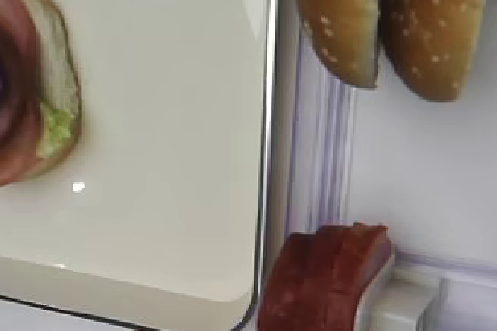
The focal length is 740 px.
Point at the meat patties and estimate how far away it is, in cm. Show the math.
Location: (318, 308)
Opposite edges: (264, 291), (370, 320)
Span in pixels = sqrt((370 - 264)**2 + (320 - 291)**2) = 110 px
True span ~ 3.7 cm
Depth = focal length * true span / span in pixels = 740 * 3.7 / 110 = 24.9 cm
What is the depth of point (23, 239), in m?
0.361
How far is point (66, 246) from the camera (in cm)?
35.3
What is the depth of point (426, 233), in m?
0.289
